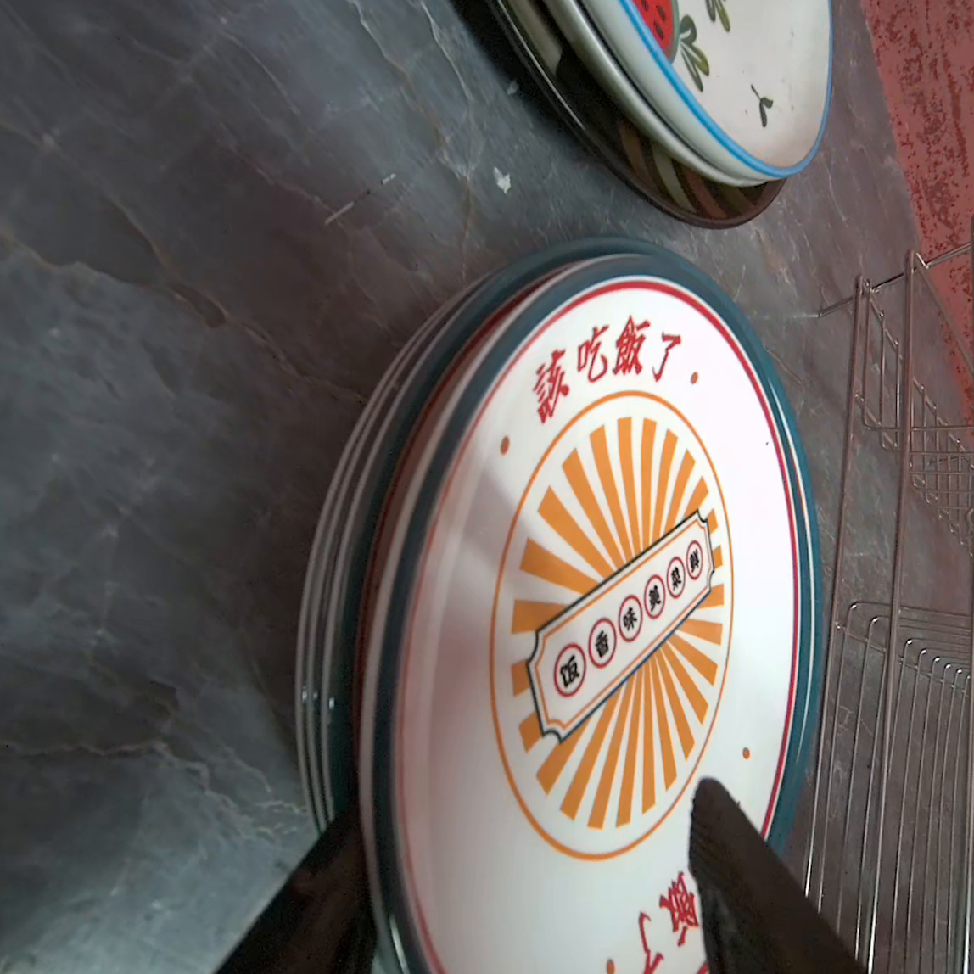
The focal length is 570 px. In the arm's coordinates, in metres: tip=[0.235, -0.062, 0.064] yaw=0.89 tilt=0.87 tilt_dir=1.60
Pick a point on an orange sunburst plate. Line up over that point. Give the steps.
Orange sunburst plate: pixel (610, 600)
Spot straight below the gripper: (450, 773)
Error right in the picture: about 0.057 m
Error up in the picture: about 0.025 m
Picture right, in the arm's axes = (cos(yaw), sin(yaw)) = (cos(0.89), sin(0.89)) = (0.629, 0.777)
Picture up, in the arm's axes = (-sin(yaw), cos(yaw)) = (-0.777, 0.629)
Move = error right * picture right + error up * picture up = 0.057 * (0.629, 0.777) + 0.025 * (-0.777, 0.629) = (0.016, 0.060) m
Target = tip + move = (0.235, -0.062) + (0.016, 0.060) = (0.251, -0.002) m
Distance to move = sqrt(0.016^2 + 0.060^2) = 0.062 m
Lined up before the move (within 0.02 m)? 0.062 >= 0.02, so no
